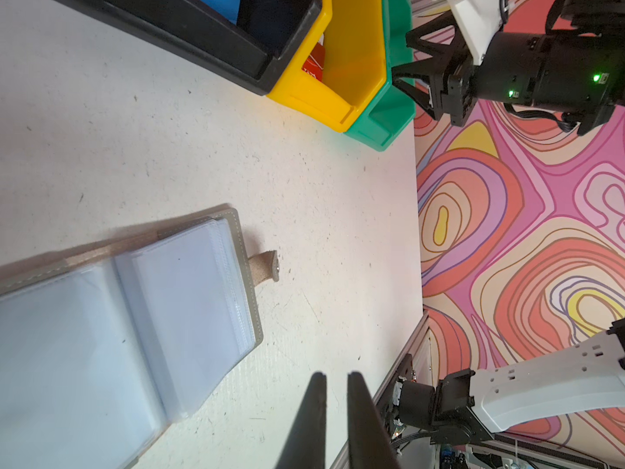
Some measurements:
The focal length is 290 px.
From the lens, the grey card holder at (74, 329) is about 0.141 m away.
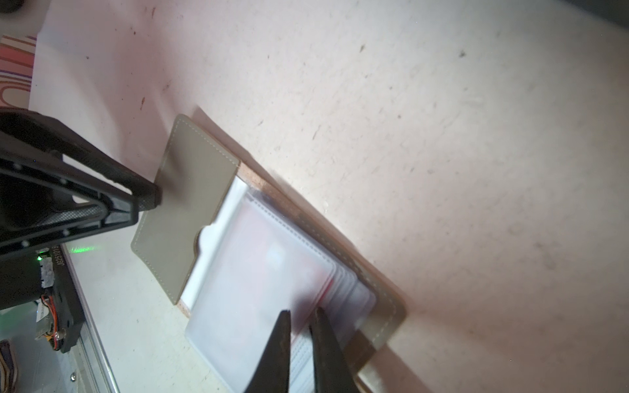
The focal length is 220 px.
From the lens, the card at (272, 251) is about 0.100 m away.
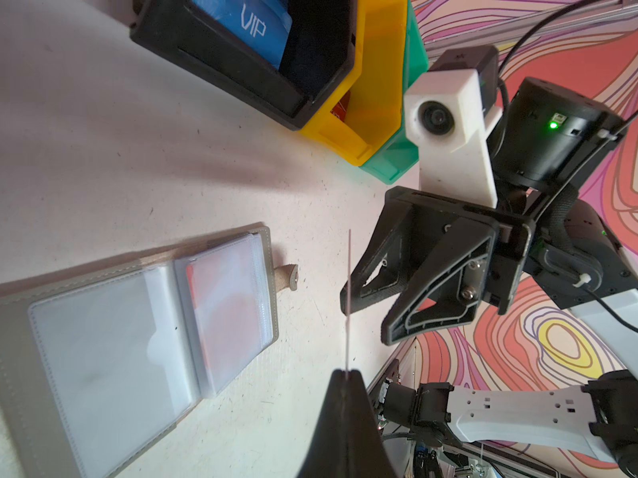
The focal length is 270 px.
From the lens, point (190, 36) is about 0.137 m away.
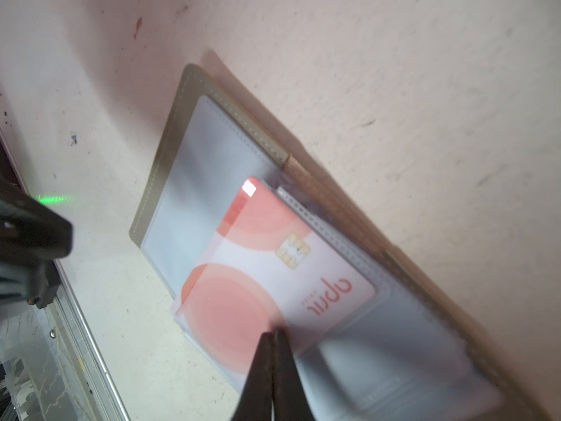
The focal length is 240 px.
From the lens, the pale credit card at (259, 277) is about 0.089 m away.
